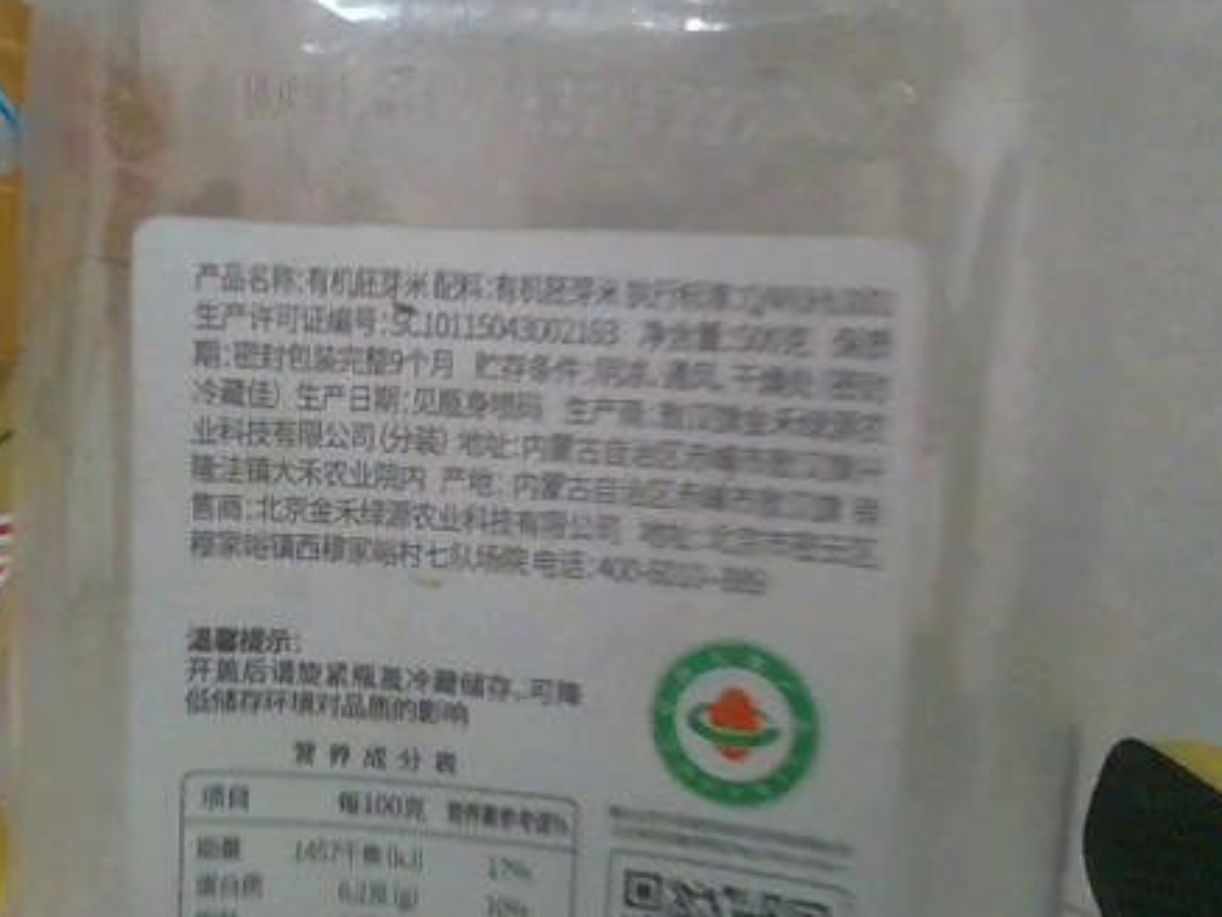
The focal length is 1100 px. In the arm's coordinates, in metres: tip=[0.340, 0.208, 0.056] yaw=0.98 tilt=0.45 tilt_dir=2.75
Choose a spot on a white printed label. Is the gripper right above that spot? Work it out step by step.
White printed label: at (513, 557)
Going straight down, the gripper lands at: (579, 670)
Error right in the image ≈ -0.001 m
Error up in the image ≈ 0.022 m
Image right, in the arm's axes = (cos(yaw), sin(yaw)) = (cos(0.98), sin(0.98)) = (0.557, 0.830)
Image up, in the arm's axes = (-sin(yaw), cos(yaw)) = (-0.830, 0.557)
Move = error right × image right + error up × image up = -0.001 × (0.557, 0.830) + 0.022 × (-0.830, 0.557) = (-0.019, 0.011) m
Goal = tip + move = (0.340, 0.208) + (-0.019, 0.011) = (0.321, 0.219) m
Length of the move = √((-0.019)² + 0.011²) = 0.022 m
Lined up (within 0.02 m)? 0.022 ≥ 0.02, so no
